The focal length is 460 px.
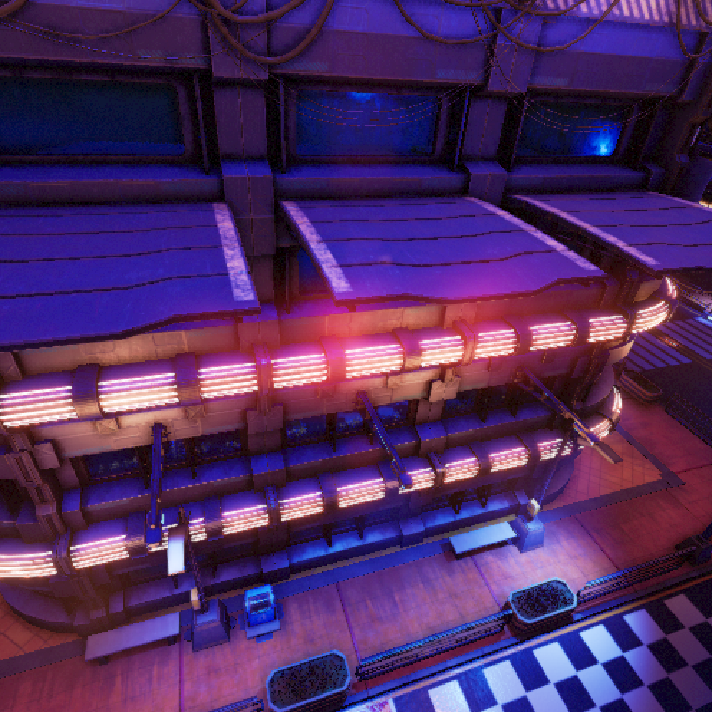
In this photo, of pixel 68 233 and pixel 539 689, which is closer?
pixel 68 233

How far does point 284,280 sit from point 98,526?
796cm

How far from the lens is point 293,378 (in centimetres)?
1016

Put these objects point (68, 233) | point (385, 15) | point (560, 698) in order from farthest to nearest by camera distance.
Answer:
point (560, 698) → point (385, 15) → point (68, 233)

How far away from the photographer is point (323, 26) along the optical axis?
24.5 ft

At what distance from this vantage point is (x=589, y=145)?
36.0ft

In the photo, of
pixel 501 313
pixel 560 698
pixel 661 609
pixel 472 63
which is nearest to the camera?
pixel 472 63

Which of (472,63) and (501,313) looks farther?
(501,313)

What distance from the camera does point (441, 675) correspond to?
13.7 m

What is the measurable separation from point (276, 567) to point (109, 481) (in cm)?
623

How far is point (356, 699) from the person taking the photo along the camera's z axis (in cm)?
1291

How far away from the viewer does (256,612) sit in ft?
45.8

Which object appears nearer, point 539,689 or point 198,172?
point 198,172

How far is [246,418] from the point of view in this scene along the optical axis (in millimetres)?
11453

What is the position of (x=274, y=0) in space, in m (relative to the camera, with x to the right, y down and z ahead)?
(-1.24, -5.47, 7.10)

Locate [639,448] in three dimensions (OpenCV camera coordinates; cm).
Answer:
(1369, 447, 2193)

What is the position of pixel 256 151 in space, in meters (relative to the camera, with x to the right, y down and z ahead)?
(-1.85, -3.80, 8.57)

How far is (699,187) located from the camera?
12.2 meters

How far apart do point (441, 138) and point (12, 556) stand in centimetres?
1364

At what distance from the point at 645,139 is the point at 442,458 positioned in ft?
32.6

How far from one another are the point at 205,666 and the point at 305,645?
2.88 m

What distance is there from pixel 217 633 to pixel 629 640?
13.1 meters

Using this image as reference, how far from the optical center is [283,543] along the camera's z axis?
15.4 metres
